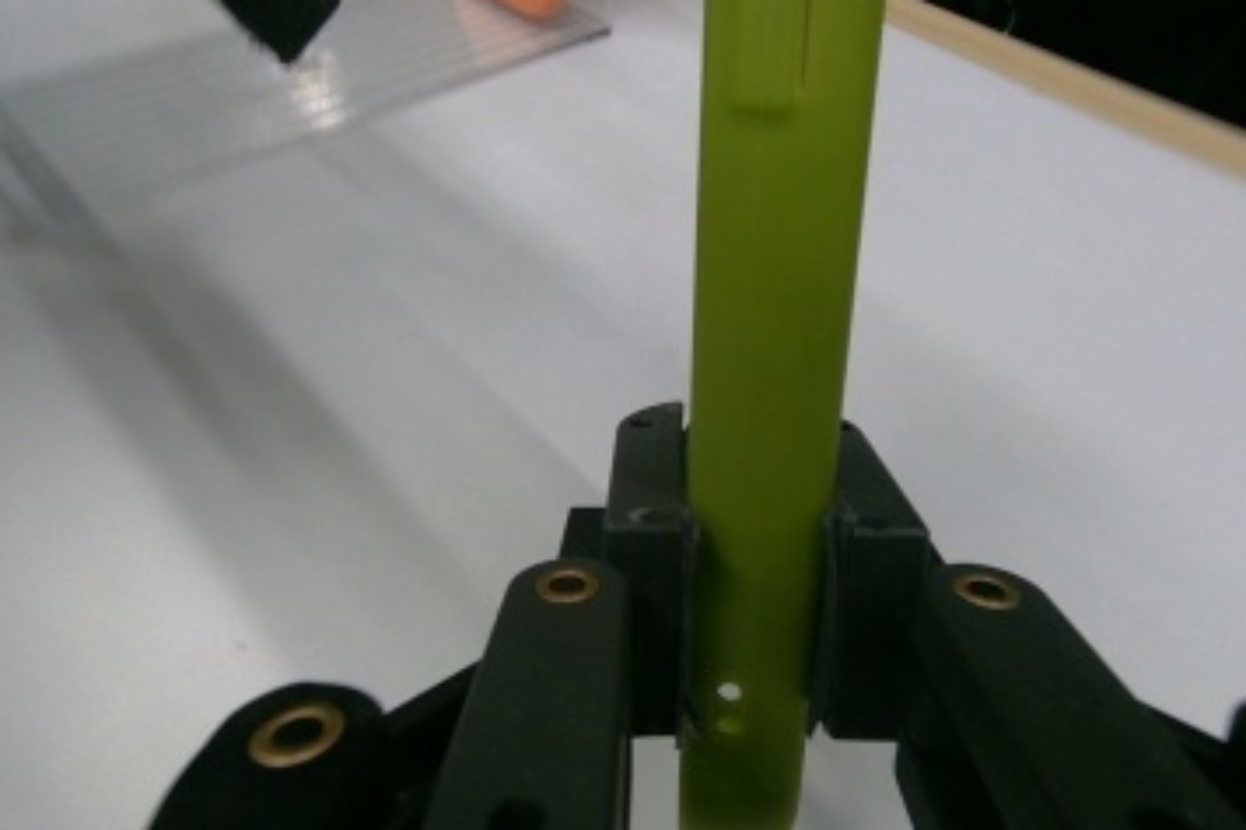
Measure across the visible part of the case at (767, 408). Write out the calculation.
Physical span: about 1.4 cm
Endpoints: (691, 405), (838, 412)
Span in pixels = sqrt((838 - 691)^2 + (412 - 405)^2) = 147 px
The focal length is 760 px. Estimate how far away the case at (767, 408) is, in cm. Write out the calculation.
Distance from the camera = focal length * physical span / span in pixels = 760 * 1.4 / 147 = 7.2 cm
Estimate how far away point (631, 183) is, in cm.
26.4
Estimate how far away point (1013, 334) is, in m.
0.227
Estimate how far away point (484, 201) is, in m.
0.252
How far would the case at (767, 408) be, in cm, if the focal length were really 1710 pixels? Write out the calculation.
Distance from the camera = focal length * physical span / span in pixels = 1710 * 1.4 / 147 = 16.3 cm
